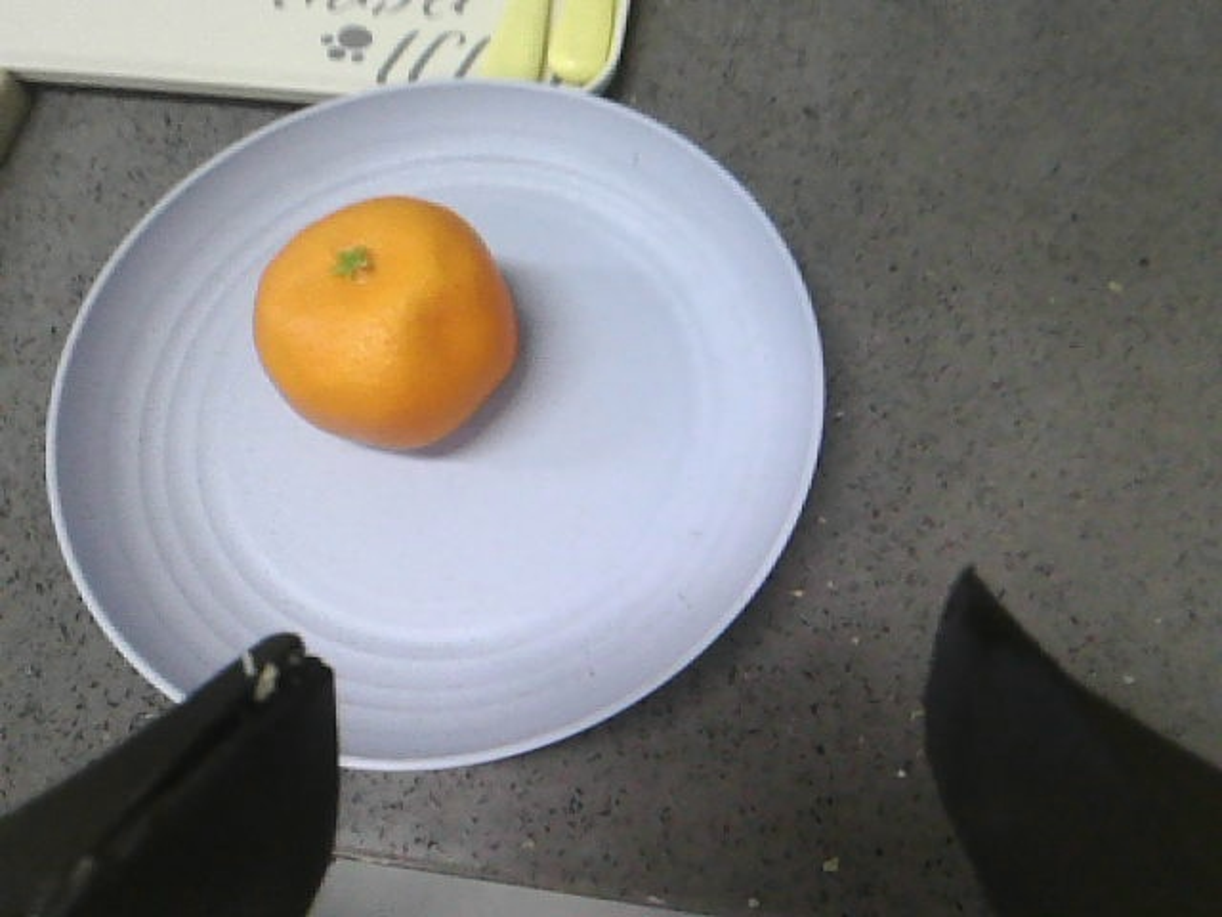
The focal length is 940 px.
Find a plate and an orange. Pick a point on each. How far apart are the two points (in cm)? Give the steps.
Plate: at (499, 583), depth: about 27.9 cm
Orange: at (384, 304), depth: about 25.0 cm
Offset across the image: about 8.3 cm
Depth offset = 27.9 - 25.0 = 2.9 cm
Straight-line distance = sqrt(offset across the image^2 + depth offset^2) = sqrt(8.3^2 + 2.9^2) = 8.8 cm
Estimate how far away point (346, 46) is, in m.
0.369
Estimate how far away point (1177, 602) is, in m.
0.271
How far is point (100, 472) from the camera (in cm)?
28.0
